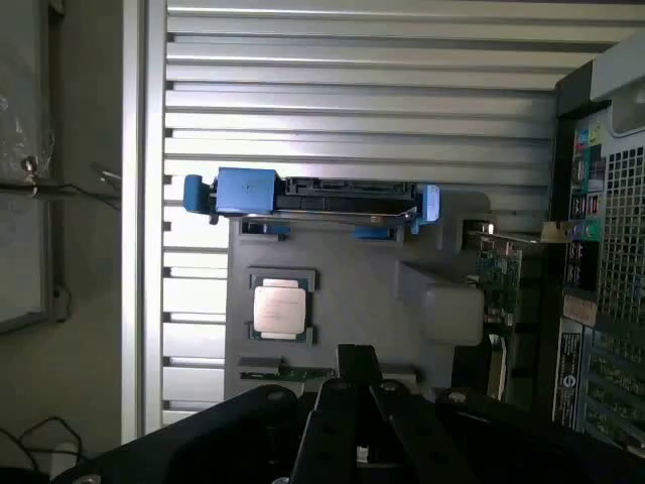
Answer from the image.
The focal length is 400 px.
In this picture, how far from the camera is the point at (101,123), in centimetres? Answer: Looks like 112.4 cm.
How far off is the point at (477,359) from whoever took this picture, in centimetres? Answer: Around 27.7 cm.
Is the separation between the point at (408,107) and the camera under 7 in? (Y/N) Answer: N
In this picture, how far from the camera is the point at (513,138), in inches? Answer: 13.1 in, roughly.
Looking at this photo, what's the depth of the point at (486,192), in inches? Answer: Somewhere near 13.2 in.
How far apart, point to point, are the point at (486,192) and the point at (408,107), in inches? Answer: 3.8 in
